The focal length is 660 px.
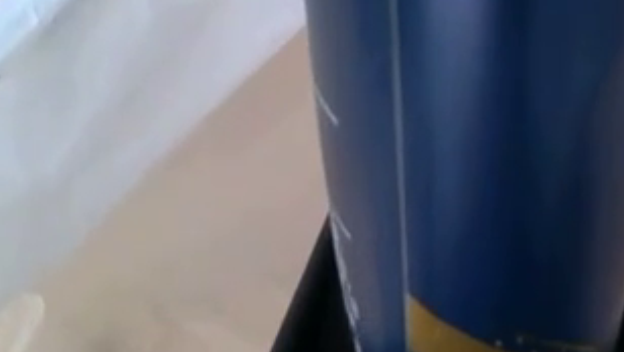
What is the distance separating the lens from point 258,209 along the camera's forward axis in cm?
22.9

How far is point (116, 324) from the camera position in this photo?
0.650ft

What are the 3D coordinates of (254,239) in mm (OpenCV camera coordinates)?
(-18, 21, 218)

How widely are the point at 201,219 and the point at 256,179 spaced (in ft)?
0.083

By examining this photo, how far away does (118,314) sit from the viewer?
0.661 ft

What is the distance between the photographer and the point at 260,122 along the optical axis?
0.872 ft

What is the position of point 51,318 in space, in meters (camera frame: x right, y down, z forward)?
(-0.075, 0.042, 0.202)

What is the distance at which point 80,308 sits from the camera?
204mm

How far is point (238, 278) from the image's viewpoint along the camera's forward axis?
0.206m

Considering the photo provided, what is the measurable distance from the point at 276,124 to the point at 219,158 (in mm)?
28

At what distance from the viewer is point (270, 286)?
0.203 metres

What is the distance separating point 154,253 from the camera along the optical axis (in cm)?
21.9

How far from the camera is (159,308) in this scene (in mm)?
201

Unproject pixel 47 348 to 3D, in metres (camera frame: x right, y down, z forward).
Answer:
(-0.073, 0.049, 0.194)
